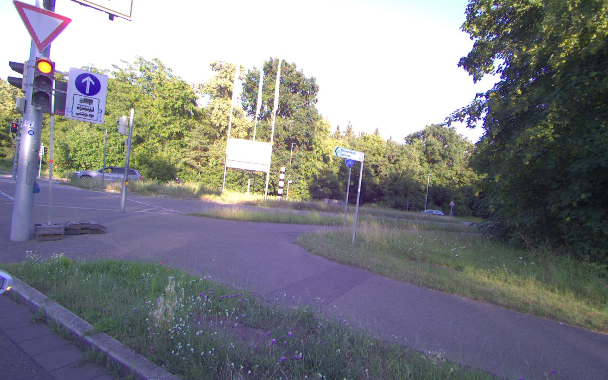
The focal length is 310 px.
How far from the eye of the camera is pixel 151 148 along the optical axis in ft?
141

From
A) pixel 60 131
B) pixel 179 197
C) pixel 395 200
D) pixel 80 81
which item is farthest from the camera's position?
pixel 395 200

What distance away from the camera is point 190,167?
45.9 metres

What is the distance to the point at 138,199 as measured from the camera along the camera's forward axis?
53.8ft

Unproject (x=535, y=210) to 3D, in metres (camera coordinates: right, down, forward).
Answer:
(7.24, 0.35, 9.81)

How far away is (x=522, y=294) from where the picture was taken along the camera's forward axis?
550 cm

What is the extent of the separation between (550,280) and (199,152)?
44205mm

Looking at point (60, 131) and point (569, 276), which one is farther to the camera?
point (60, 131)

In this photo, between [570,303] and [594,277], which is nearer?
[570,303]

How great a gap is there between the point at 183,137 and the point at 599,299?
5184 centimetres

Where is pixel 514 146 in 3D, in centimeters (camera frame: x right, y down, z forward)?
(535, -128, 799)

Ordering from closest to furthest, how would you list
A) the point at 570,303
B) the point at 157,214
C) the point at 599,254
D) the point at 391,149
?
the point at 570,303, the point at 599,254, the point at 157,214, the point at 391,149

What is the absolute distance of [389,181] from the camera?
67106mm

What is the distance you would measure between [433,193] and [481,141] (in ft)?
218

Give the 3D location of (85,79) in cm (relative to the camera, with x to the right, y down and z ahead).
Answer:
(-409, -212, 582)

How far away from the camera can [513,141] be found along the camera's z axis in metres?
8.44

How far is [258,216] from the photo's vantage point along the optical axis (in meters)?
13.1

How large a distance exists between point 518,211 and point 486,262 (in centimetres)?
366

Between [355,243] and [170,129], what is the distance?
46.4 meters

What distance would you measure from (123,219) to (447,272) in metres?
9.00

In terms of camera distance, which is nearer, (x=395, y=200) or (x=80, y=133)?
(x=80, y=133)

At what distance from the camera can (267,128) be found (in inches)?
1785

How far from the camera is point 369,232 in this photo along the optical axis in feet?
32.2
